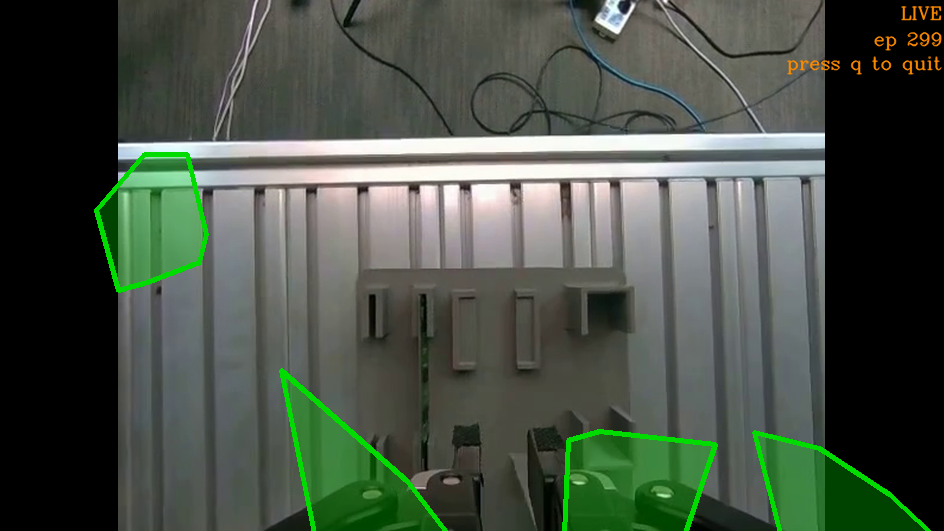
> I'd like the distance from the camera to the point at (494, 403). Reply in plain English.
The point at (494, 403) lies at roughly 35.6 cm from the camera.
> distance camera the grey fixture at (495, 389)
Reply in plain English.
The z-distance from the camera to the grey fixture at (495, 389) is 35.6 cm.
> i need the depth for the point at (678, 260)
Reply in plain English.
In camera coordinates, the point at (678, 260) has a depth of 37.2 cm.
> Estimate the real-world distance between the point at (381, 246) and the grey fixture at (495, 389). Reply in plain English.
Between the point at (381, 246) and the grey fixture at (495, 389), the distance is 14.0 cm.
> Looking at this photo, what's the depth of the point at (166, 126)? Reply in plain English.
The distance from the camera to the point at (166, 126) is 120.5 cm.
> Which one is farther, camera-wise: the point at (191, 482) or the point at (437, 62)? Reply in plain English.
Comparing the point at (191, 482) with the point at (437, 62), the object at greater depth is the point at (437, 62).
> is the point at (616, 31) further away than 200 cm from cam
Nope.
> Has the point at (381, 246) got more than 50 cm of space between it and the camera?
Nope.
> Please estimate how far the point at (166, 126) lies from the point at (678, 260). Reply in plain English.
The Euclidean distance from the point at (166, 126) to the point at (678, 260) measures 131.2 cm.
